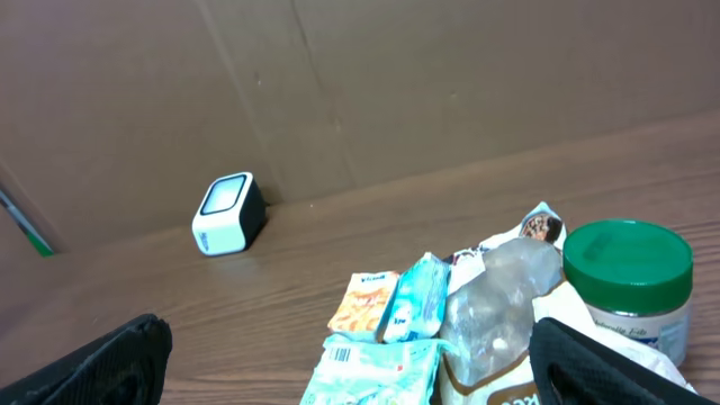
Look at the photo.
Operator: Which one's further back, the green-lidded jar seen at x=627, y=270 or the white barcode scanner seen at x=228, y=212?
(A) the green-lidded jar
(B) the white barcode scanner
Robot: (B)
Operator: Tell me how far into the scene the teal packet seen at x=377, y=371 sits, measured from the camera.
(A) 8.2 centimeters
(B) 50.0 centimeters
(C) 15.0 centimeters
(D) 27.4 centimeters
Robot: (D)
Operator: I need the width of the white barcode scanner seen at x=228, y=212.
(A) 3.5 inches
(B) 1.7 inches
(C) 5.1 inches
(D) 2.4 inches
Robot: (C)
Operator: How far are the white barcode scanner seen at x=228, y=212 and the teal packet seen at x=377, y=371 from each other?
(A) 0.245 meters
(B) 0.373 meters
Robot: (B)
